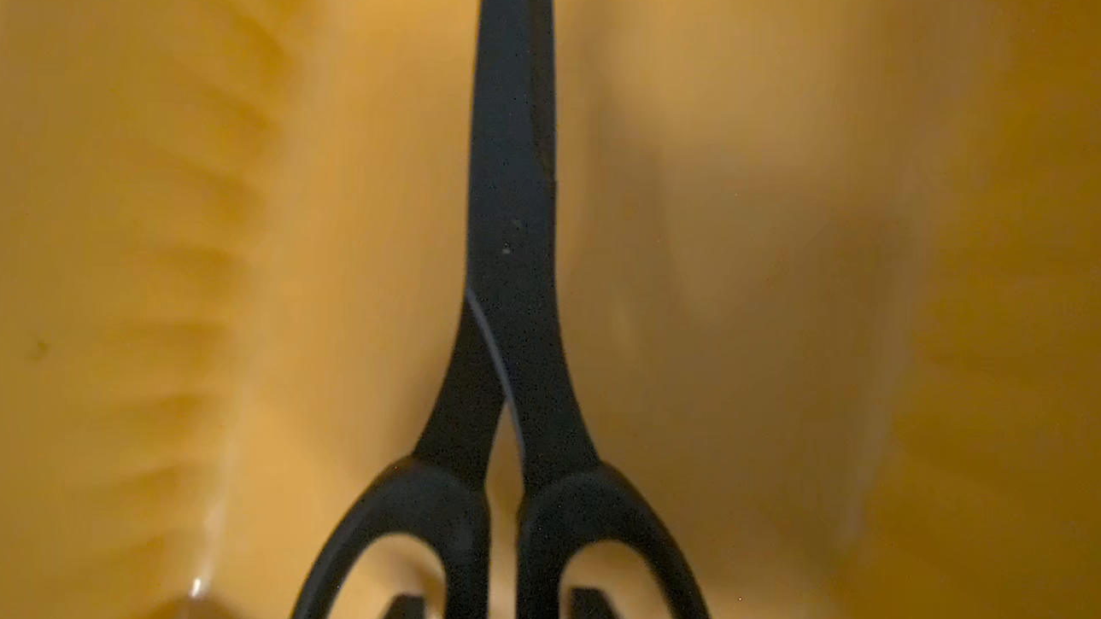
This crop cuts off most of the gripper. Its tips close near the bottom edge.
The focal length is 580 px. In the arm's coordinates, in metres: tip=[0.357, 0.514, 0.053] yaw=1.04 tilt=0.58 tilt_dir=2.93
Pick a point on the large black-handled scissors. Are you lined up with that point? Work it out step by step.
Large black-handled scissors: pixel (426, 497)
Where the gripper would land: (481, 608)
Gap right in the picture ≈ -0.007 m
Gap up in the picture ≈ 0.019 m
Picture right, in the arm's axes = (cos(yaw), sin(yaw)) = (cos(1.04), sin(1.04)) = (0.506, 0.862)
Picture up, in the arm's axes = (-sin(yaw), cos(yaw)) = (-0.862, 0.506)
Move = gap right * picture right + gap up * picture up = -0.007 * (0.506, 0.862) + 0.019 * (-0.862, 0.506) = (-0.020, 0.004) m
Goal = tip + move = (0.357, 0.514) + (-0.020, 0.004) = (0.337, 0.518) m
Length of the move = sqrt((-0.020)^2 + 0.004^2) = 0.02040 m
Lined up (within 0.02 m)? 0.02040 >= 0.02, so no
